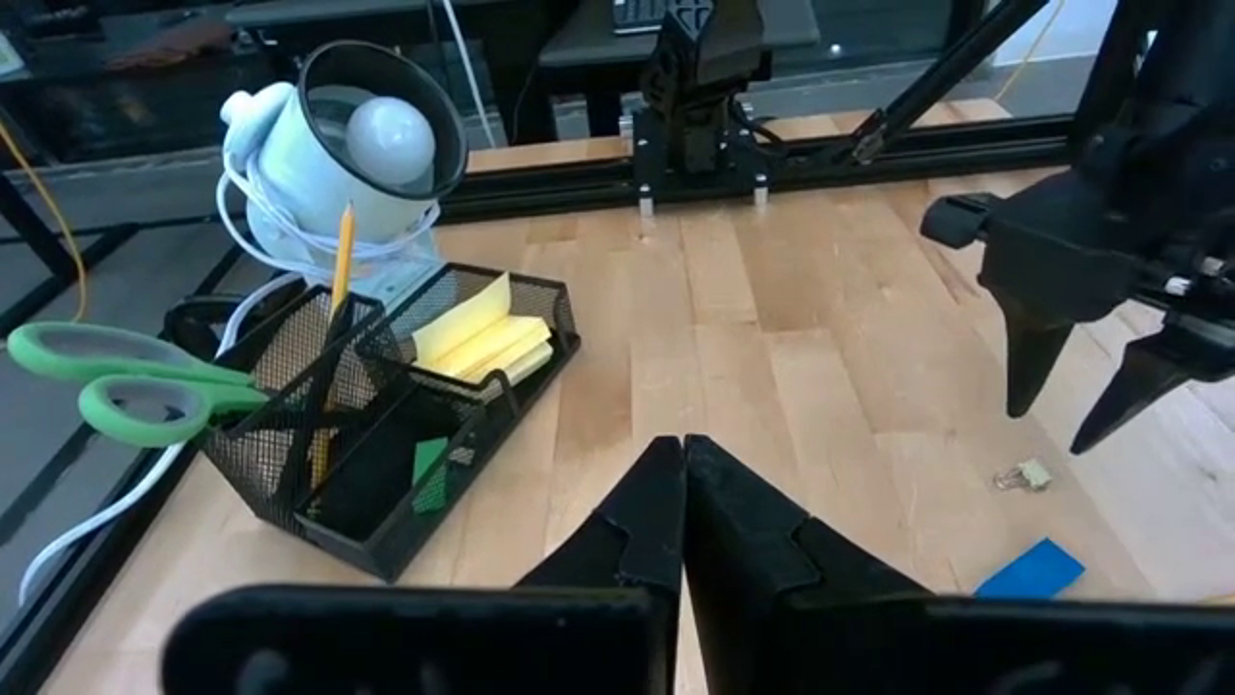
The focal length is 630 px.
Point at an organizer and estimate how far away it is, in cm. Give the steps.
Pixel: (361, 406)
Opposite edges: (267, 520), (467, 267)
Apparent size = sqrt((467 - 267)**2 + (520 - 267)**2) = 323 px
True size ~ 20.2 cm
Distance from the camera = focal length * true size / apparent size = 630 * 20.2 / 323 = 39.4 cm
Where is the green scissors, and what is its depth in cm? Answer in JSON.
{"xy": [136, 369], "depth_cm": 25.8}
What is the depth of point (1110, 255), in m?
0.211
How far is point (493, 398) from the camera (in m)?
0.377
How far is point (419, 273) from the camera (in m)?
0.499
